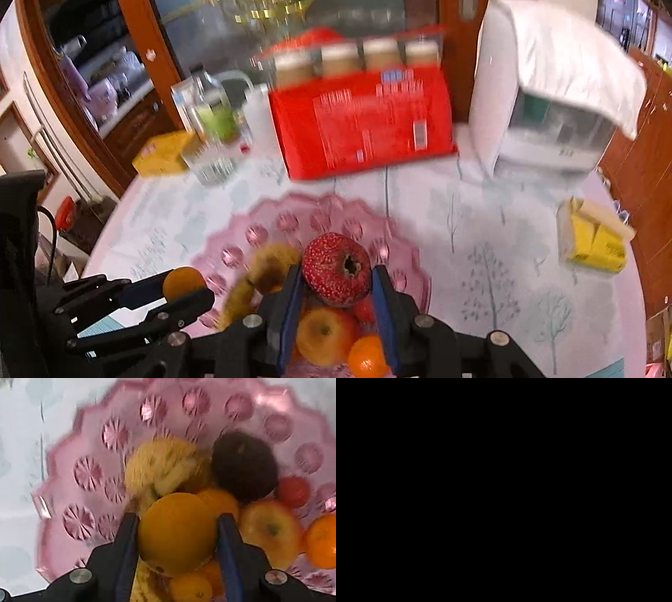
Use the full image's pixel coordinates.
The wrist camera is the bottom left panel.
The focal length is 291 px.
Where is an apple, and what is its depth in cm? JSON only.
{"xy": [270, 530], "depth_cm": 20.5}
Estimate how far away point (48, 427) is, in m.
0.301
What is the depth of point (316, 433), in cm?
25.6
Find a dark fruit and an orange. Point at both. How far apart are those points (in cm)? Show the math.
Dark fruit: pixel (245, 467), depth ≈ 21.5 cm
Orange: pixel (177, 530), depth ≈ 10.5 cm
Gap across the image ≈ 5.6 cm
Depth gap = 21.5 - 10.5 = 11.0 cm
Distance = √(gap across the image² + depth gap²) = √(5.6² + 11.0²) = 12.3 cm
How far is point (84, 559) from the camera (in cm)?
19.9
